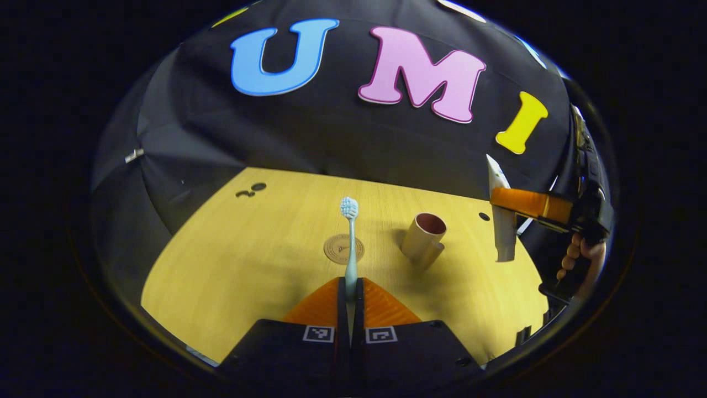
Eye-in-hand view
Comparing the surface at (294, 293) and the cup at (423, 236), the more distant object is the cup at (423, 236).
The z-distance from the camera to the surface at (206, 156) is 0.483 m.
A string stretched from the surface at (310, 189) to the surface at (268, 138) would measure 0.252 m.
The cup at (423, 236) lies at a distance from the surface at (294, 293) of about 0.275 m.
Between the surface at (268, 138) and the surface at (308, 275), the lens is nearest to the surface at (308, 275).
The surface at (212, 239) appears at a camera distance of 0.319 m.
